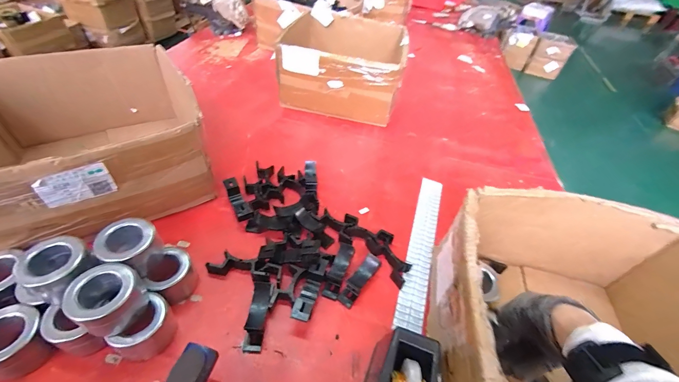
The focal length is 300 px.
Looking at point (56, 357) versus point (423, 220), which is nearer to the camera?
point (56, 357)

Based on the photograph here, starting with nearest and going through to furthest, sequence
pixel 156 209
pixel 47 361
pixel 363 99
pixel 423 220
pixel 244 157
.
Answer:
pixel 47 361 < pixel 156 209 < pixel 423 220 < pixel 244 157 < pixel 363 99

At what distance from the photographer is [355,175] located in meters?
0.699

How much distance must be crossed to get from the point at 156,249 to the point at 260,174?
0.256m

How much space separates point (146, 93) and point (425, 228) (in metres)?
0.683

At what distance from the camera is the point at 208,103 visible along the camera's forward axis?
850 mm

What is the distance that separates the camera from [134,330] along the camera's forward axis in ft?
1.204

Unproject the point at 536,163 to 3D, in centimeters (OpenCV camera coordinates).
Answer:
(52.3, -7.4, 79.1)

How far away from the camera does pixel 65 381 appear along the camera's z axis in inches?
14.42

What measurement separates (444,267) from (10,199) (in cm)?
58.0

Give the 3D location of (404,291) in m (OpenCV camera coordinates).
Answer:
(0.108, 0.167, 0.496)

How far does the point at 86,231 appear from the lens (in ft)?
1.520

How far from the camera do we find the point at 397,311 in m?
0.474

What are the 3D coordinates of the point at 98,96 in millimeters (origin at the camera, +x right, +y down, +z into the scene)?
(-509, -200, 629)

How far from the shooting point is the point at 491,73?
1186 millimetres

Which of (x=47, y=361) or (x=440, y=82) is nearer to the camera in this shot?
(x=47, y=361)

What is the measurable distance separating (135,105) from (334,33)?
609 mm

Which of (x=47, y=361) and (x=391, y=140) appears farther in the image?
(x=391, y=140)

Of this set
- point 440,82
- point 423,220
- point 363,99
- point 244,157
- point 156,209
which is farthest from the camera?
point 440,82

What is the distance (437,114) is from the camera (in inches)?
35.36

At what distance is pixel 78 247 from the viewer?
0.387m

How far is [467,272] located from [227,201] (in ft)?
1.476

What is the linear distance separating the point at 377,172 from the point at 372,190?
0.060 m
